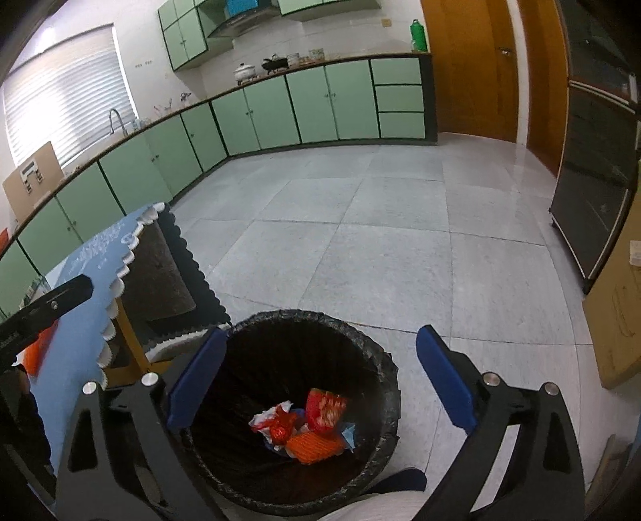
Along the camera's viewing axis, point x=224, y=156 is 92.7 inches out.
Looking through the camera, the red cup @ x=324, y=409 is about 15.6 inches away.
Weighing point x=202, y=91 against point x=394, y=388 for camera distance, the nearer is point x=394, y=388.
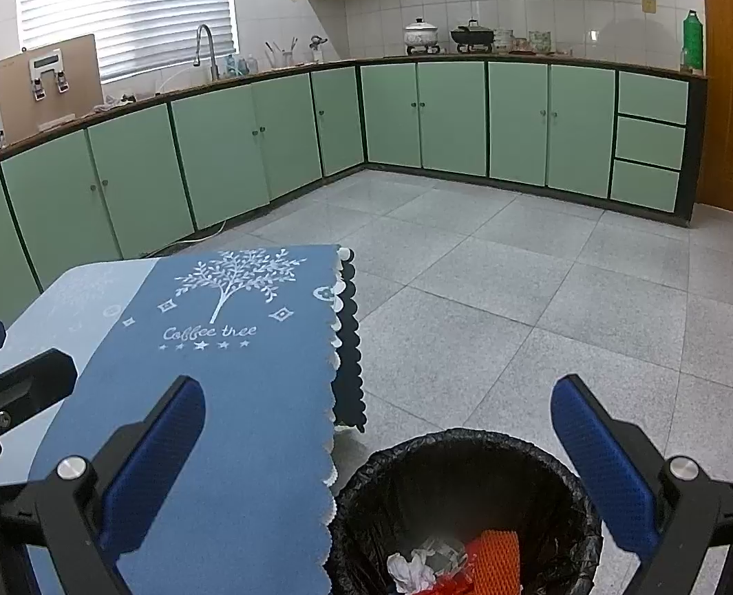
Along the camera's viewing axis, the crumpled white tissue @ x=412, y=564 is 22.7 inches out.
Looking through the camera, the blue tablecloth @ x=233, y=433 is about 14.5 inches away.
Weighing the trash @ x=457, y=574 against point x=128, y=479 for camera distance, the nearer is point x=128, y=479.
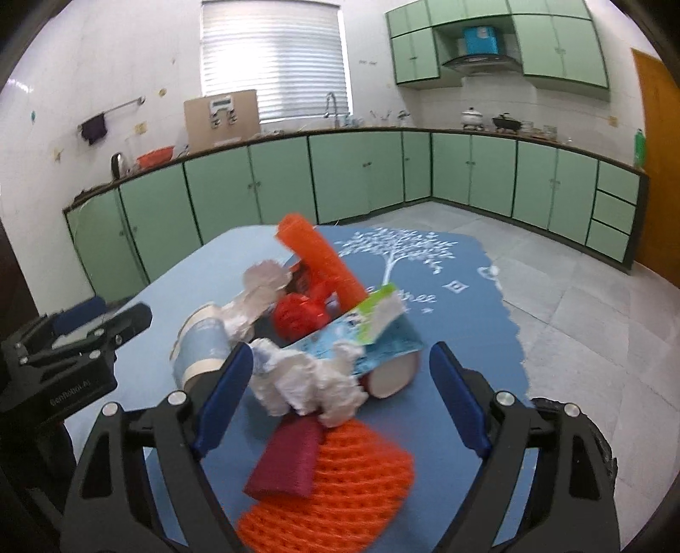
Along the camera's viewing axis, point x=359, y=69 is 80.4 inches out.
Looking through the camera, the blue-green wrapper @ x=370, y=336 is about 6.8 inches away.
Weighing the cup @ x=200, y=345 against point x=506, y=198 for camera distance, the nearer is the cup @ x=200, y=345.
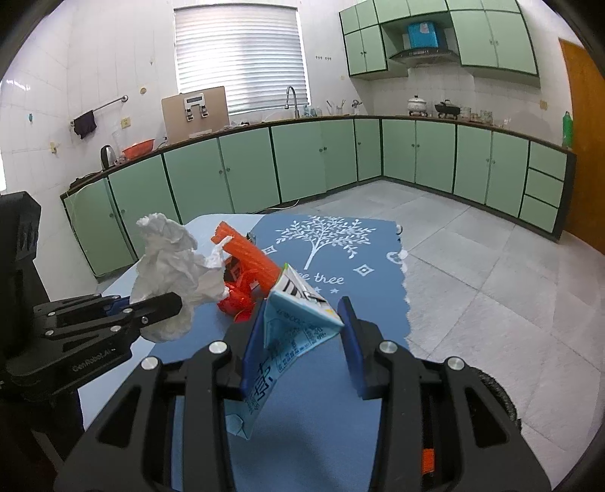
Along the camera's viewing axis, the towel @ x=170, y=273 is 5.7 inches out.
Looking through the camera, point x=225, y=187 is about 66.0 inches away.
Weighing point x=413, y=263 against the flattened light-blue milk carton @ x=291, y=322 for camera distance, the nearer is the flattened light-blue milk carton @ x=291, y=322.
